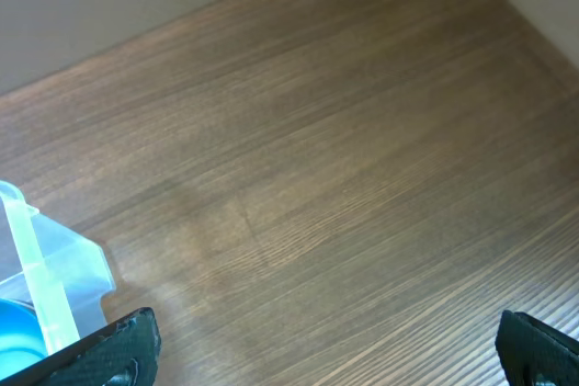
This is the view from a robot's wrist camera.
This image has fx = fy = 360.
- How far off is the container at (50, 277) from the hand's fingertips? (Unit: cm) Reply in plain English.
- From the fingertips, the distance to the container at (50, 277) comes to 27.1 cm.
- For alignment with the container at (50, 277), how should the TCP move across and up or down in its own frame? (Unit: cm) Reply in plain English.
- Aligning the claw with the container at (50, 277) in gripper coordinates takes 21.3 cm to the left and 9.3 cm down.
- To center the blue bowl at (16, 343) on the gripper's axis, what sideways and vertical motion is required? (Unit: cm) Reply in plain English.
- The in-plane displacement from the gripper axis to the blue bowl at (16, 343) amounts to 29.2 cm to the left and 18.5 cm down.
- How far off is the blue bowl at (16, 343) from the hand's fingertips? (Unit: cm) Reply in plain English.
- From the fingertips, the distance to the blue bowl at (16, 343) comes to 38.2 cm.
